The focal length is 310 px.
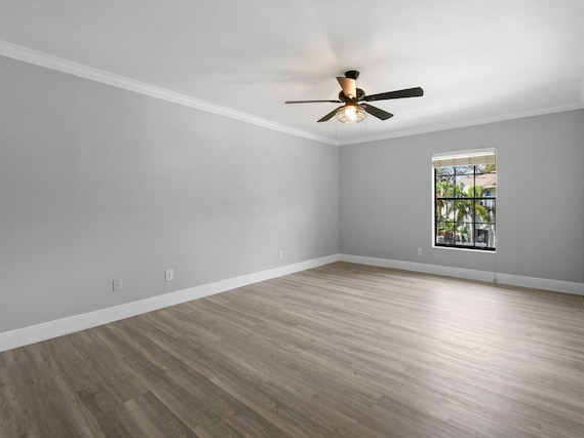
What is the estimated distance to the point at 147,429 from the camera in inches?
68.5

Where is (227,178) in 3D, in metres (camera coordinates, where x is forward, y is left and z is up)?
(4.58, 0.95, 0.59)

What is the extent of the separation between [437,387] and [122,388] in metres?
2.15

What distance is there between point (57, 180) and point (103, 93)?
3.39ft

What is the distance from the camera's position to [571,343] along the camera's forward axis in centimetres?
273

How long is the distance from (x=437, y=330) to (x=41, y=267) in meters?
3.83

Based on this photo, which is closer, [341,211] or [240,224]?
[240,224]

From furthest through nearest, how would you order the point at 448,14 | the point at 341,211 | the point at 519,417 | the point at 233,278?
1. the point at 341,211
2. the point at 233,278
3. the point at 448,14
4. the point at 519,417

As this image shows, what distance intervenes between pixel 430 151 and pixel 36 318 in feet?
19.4

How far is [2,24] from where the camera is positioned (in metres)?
2.41

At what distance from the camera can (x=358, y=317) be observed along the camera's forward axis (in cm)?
342

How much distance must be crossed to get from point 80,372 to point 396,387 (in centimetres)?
232

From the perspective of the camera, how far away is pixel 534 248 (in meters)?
4.59

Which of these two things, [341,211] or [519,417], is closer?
[519,417]

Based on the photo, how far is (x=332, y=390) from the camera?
2.07 m

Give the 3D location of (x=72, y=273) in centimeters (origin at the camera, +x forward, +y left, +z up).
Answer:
(310, 219, -54)

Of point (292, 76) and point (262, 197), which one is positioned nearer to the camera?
point (292, 76)

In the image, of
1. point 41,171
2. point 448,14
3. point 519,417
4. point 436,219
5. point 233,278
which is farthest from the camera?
point 436,219

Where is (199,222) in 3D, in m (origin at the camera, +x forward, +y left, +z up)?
(4.24, 1.26, -0.04)

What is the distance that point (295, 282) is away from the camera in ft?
16.3

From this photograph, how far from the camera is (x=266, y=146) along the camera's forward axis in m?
5.18

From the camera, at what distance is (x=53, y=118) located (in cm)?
299

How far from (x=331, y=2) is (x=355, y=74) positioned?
1095 mm
